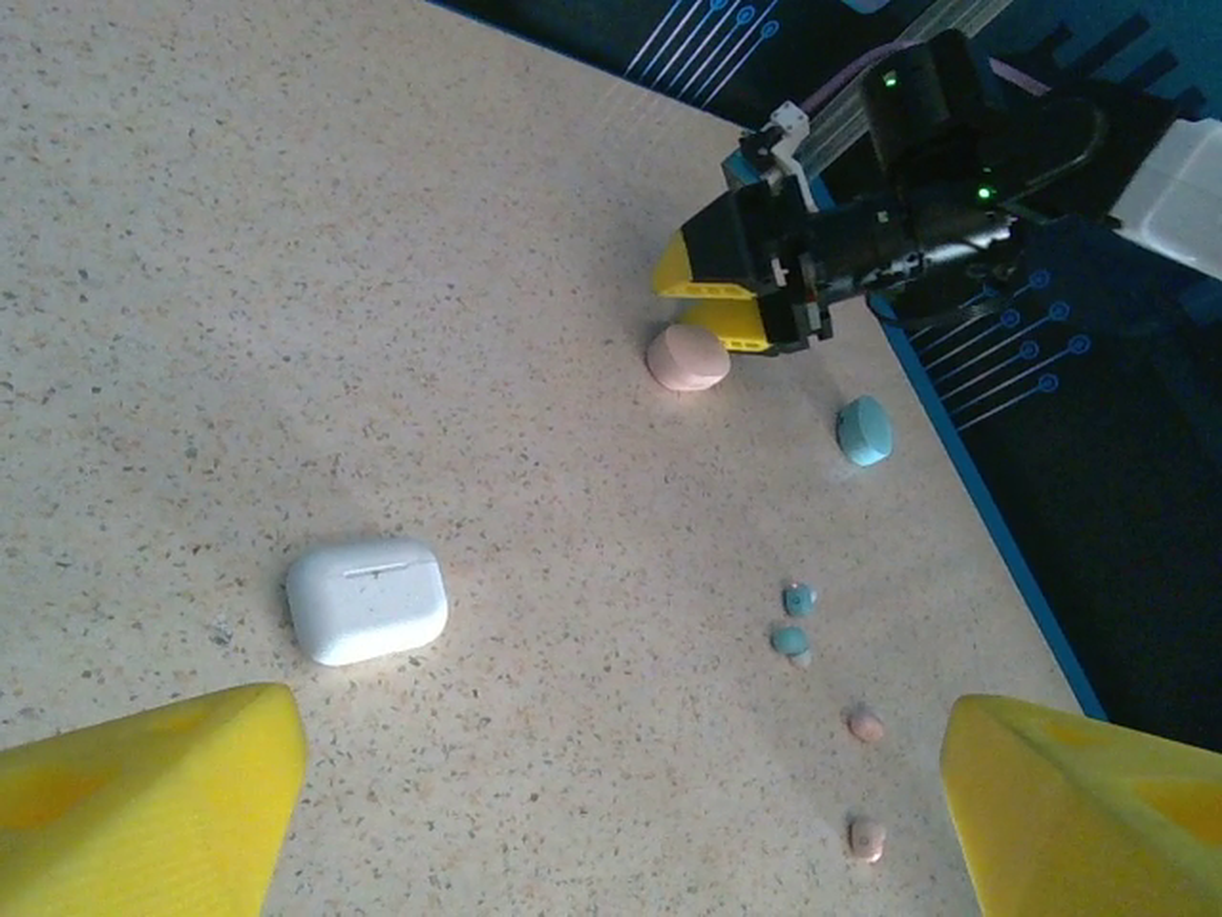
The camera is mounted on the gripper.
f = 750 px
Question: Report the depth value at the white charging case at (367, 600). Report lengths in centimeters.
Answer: 28

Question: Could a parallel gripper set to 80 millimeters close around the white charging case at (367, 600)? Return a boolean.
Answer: True

